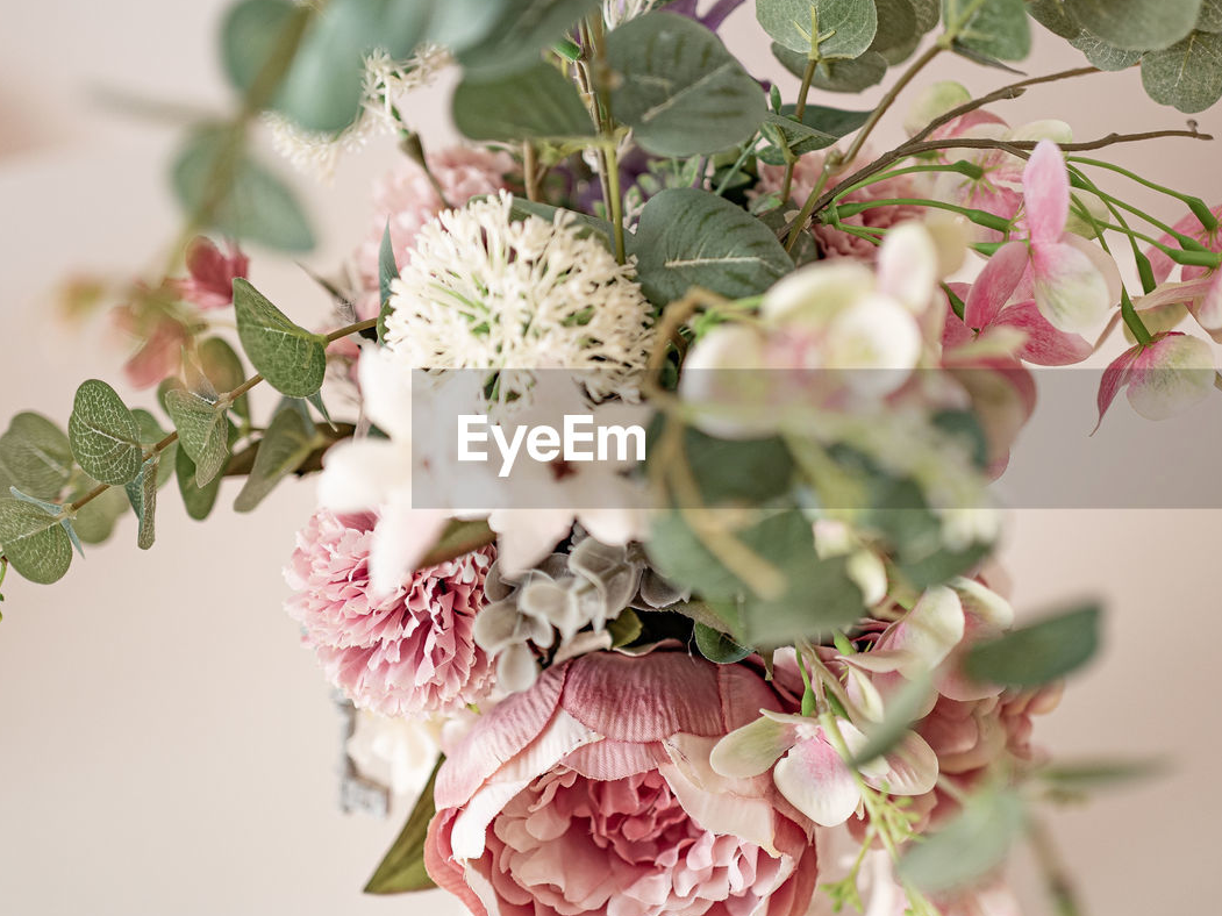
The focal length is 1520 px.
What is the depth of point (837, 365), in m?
0.328
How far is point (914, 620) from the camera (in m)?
0.470
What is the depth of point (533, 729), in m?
0.504
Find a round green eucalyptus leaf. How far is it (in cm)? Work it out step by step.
Location: (680, 86)
Edge pixels: (612, 33), (748, 136)
Apparent size = sqrt((748 - 612)^2 + (136 - 33)^2) = 171 px
Actual size ≈ 4.6 cm
Distance = focal length * actual size / apparent size = 1520 * 4.6 / 171 = 40.9 cm
